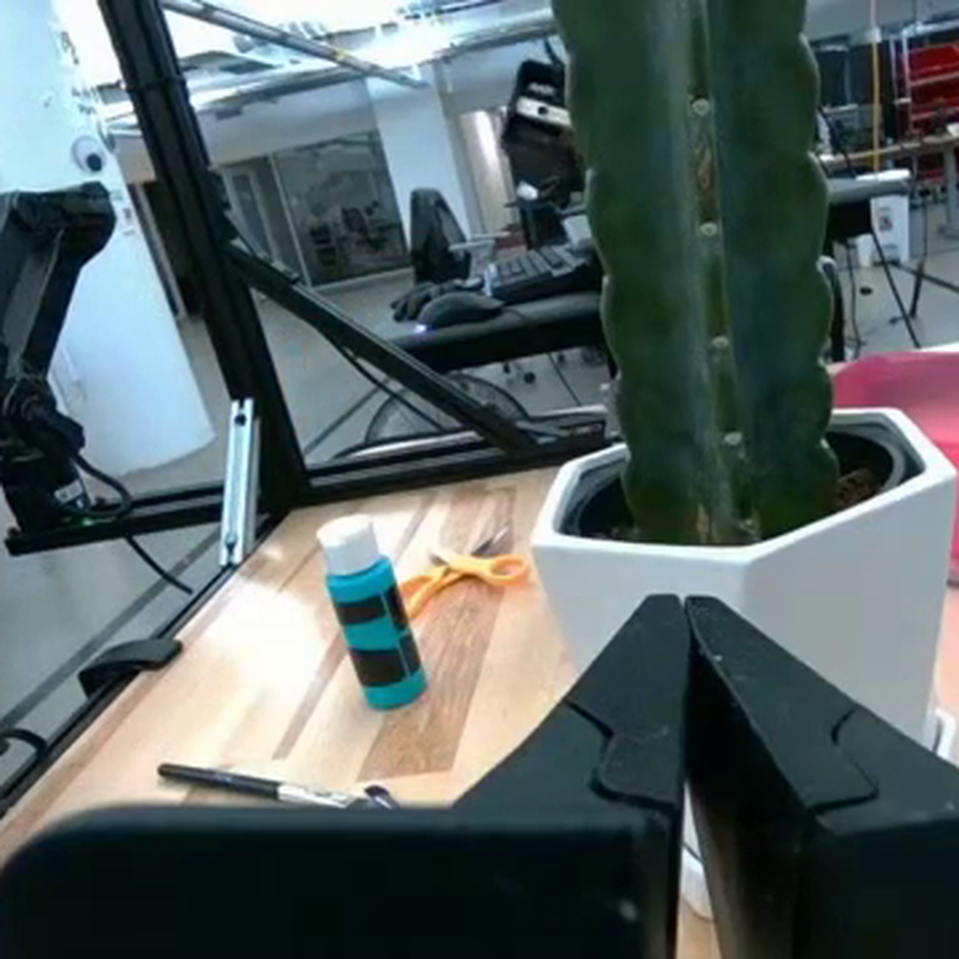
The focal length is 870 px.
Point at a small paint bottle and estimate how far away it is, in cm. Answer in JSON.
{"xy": [363, 584], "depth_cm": 43.4}
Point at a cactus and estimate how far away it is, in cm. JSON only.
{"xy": [693, 78], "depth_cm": 22.7}
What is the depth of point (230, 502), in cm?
72.5
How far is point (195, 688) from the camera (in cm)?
50.3
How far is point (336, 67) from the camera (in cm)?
444.4
